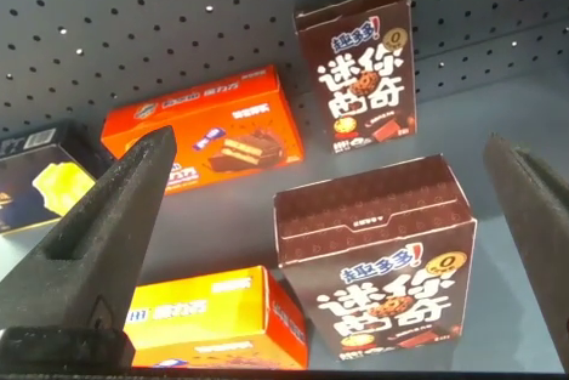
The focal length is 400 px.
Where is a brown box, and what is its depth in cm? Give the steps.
Position in the image: (377, 226)
Edges: (290, 282), (473, 239)
Size in the image = √((473 − 290)² + (282 − 239)²) = 188 px
Real size ≈ 8.8 cm
Depth = focal length × real size / size in the image = 400 × 8.8 / 188 = 18.7 cm
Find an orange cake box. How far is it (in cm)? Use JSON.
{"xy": [218, 319], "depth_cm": 22.4}
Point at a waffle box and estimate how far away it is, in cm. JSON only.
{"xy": [13, 181], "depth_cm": 40.6}
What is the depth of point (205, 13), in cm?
34.7
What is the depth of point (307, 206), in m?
0.20
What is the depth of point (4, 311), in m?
0.07
